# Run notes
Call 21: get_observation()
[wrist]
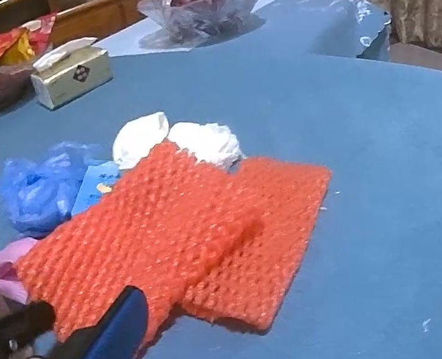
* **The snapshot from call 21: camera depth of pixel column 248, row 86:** 44.5 centimeters
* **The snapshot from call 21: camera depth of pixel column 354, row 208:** 24.9 centimeters
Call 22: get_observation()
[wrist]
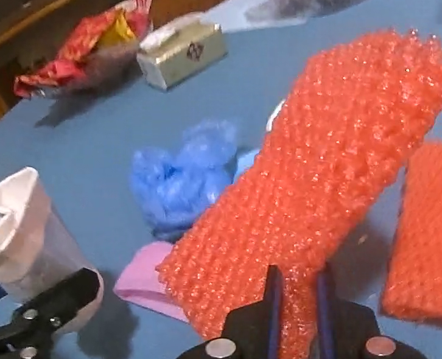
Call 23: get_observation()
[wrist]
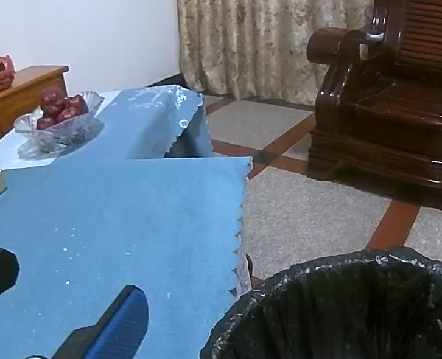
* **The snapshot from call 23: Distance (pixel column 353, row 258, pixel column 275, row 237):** 87.9 centimeters
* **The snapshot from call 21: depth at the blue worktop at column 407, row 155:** 28.5 centimeters
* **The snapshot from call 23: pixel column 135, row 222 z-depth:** 59.7 centimeters
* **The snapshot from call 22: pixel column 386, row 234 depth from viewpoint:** 21.6 centimeters
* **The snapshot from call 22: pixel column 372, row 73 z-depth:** 13.7 centimeters
